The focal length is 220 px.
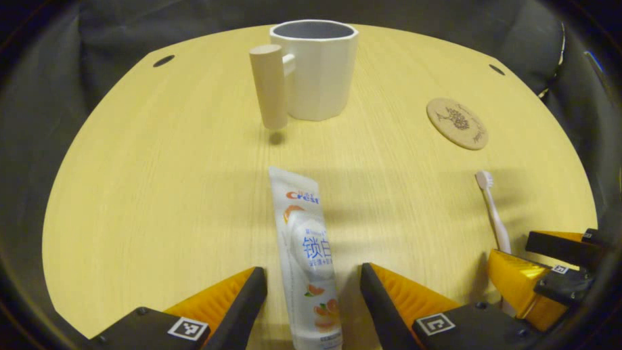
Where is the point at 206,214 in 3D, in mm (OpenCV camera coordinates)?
(-88, 38, 163)

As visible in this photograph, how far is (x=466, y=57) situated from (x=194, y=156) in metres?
0.67

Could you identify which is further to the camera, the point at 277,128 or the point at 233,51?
the point at 233,51

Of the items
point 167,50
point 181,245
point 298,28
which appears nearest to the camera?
point 181,245

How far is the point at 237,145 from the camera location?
202mm

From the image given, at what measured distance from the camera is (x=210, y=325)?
0.07 m

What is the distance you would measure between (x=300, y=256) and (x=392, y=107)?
221 millimetres

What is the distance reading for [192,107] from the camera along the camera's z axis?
237 mm

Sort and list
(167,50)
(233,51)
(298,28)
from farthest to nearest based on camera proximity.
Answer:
(167,50) → (233,51) → (298,28)

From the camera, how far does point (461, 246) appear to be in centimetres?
15.0

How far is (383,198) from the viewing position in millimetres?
176

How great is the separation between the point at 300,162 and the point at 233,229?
0.09 m

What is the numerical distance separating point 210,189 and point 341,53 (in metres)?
0.18

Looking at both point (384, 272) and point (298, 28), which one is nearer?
point (384, 272)

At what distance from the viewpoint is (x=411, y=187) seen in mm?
182

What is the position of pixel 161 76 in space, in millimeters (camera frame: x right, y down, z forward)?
(-288, -220, 297)

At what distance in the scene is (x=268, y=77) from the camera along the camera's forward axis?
0.13m

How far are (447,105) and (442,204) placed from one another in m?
0.18

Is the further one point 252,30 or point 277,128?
point 252,30

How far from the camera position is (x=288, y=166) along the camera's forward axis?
0.19 metres

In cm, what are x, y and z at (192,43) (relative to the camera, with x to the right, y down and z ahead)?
(-30.0, -38.3, 38.6)

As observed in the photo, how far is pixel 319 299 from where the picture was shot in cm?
11.7

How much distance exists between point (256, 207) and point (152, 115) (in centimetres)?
23.0
